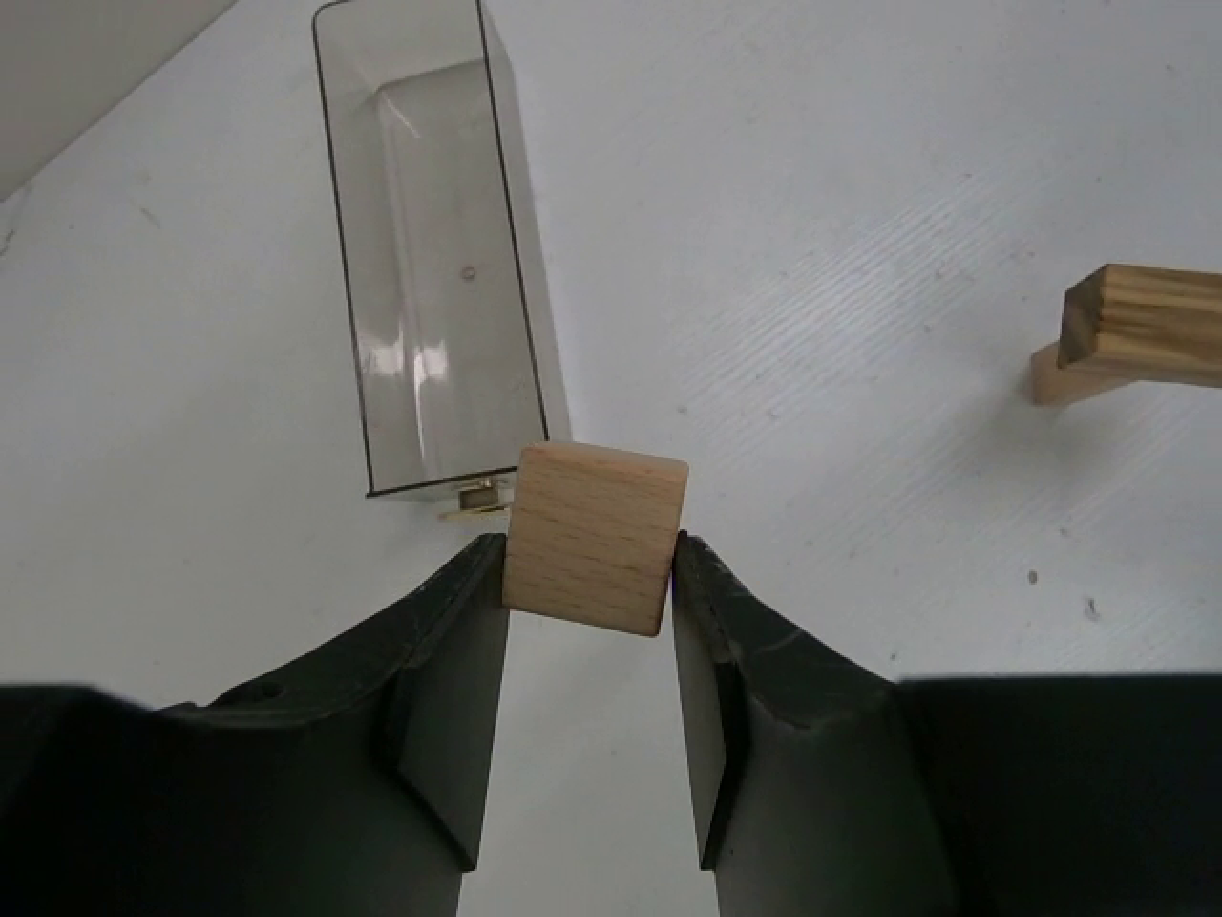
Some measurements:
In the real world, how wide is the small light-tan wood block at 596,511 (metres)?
0.030 metres
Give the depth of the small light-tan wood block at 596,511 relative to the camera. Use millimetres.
132 millimetres
